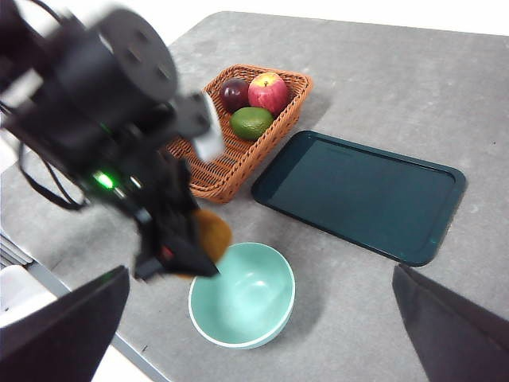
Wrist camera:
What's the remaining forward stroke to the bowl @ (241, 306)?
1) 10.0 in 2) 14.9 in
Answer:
1
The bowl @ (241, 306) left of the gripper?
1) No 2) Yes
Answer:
2
